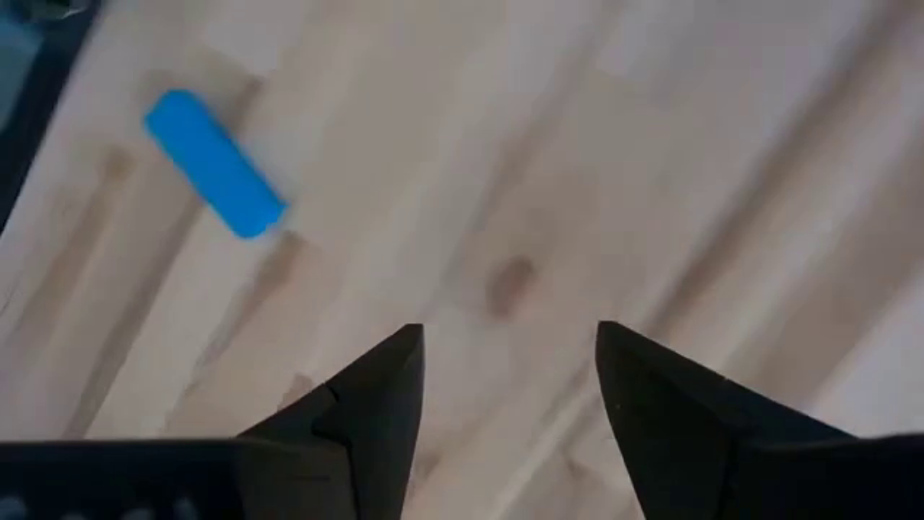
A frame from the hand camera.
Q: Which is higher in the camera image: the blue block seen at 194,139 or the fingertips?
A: the blue block seen at 194,139
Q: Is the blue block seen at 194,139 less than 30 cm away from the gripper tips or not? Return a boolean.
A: true
